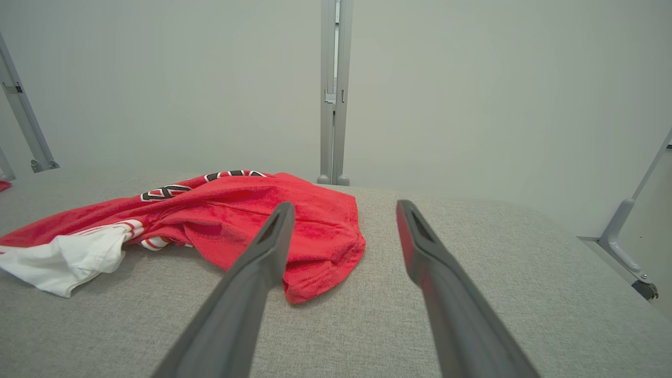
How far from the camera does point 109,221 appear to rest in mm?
289

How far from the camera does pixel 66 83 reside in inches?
30.45

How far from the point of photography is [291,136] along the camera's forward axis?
795mm

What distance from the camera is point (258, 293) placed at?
0.237 ft

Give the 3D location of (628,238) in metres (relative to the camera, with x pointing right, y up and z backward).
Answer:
(0.956, -0.164, -0.803)

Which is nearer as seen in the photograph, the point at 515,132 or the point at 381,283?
the point at 381,283

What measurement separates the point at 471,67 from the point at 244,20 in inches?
23.82

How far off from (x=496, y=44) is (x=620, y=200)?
0.663 m

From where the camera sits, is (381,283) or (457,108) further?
(457,108)

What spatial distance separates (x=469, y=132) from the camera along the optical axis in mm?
750

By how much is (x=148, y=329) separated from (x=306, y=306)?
0.445ft

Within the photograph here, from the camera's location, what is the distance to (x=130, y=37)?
0.703m

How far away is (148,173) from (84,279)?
0.324 meters

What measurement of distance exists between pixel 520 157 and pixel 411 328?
0.756 m

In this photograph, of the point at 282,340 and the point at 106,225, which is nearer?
the point at 282,340

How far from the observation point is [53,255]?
24.4 cm

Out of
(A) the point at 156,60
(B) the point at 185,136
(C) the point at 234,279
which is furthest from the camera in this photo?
(B) the point at 185,136

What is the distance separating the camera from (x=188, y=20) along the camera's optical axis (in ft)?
2.214

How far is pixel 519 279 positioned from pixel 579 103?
69.4 centimetres

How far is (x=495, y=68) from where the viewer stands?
2.208ft

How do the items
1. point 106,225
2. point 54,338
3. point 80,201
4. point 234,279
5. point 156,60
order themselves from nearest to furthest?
1. point 234,279
2. point 54,338
3. point 106,225
4. point 80,201
5. point 156,60

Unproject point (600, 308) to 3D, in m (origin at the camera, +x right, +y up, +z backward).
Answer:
(0.277, -0.127, -0.259)

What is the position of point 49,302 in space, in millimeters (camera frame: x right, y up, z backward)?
(-275, -109, -233)
